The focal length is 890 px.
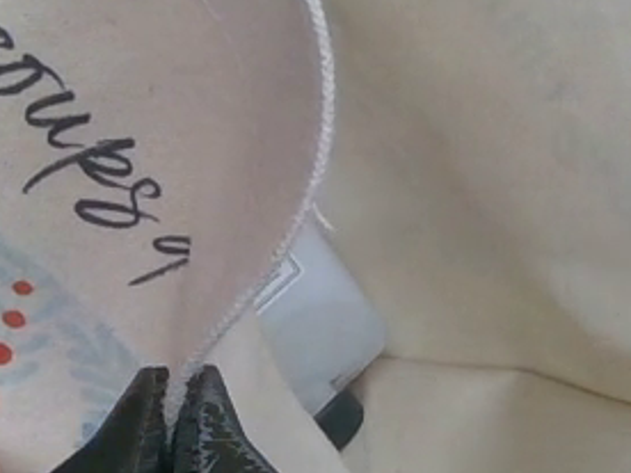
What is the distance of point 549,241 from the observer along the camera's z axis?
251mm

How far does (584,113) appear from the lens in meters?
0.216

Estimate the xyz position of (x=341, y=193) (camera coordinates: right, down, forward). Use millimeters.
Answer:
(8, -14, 291)

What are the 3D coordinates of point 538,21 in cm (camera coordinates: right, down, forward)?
(5.0, -4.9, 20.8)

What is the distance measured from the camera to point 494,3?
0.212 metres

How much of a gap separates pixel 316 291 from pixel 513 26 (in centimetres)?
10.9

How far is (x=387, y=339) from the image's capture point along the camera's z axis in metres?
0.321

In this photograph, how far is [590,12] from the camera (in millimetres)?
199

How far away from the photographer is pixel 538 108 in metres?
0.223

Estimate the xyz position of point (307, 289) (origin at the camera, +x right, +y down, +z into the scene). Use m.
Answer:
(-0.003, 0.017, 0.285)

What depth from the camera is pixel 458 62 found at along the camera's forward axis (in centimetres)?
23.0

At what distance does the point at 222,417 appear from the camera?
11.7cm

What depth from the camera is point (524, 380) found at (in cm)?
29.5
